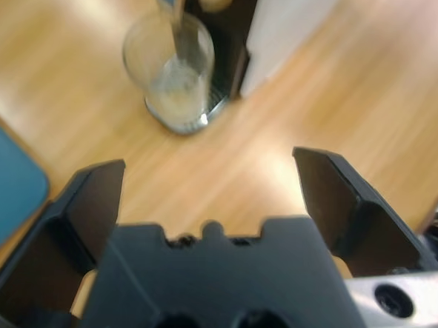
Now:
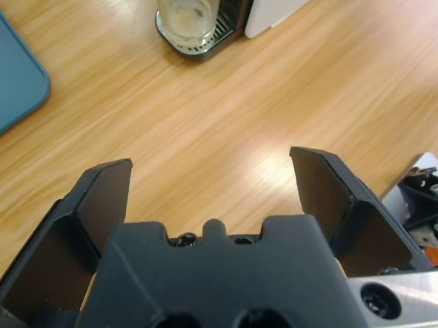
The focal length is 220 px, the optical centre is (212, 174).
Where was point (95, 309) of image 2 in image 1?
on the gripper
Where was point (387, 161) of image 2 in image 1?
[408, 208]
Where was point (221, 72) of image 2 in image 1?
[219, 138]
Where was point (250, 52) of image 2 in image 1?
[246, 111]
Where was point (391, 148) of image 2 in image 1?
[411, 193]
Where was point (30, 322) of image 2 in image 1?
on the gripper
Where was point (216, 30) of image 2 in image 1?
[208, 101]
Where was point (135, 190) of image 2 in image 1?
hidden
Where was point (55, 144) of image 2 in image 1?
hidden
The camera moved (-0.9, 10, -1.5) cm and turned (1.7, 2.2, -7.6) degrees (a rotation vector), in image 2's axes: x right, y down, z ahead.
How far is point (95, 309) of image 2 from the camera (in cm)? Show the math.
Same point in image 1: it moves with the camera, so can't triangulate
Depth ≈ 4.3 cm
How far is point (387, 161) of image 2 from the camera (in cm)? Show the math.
Same point in image 1: (408, 208)
Lens distortion: small
Without the rotation = (408, 208) rotated by (-1.7, -2.2, 7.6) degrees = (388, 238)
Parallax in y = 238 - 161 = 77 px
Pixels from centre = 238 - 174 = 64 px
Depth = (focal length · move down - pixels from centre · move ahead) / parallax = (220 · 10 - 64 · (-1.5)) / 77 = (2200 - (-96)) / 77 = 2296 / 77 = 29.8 cm
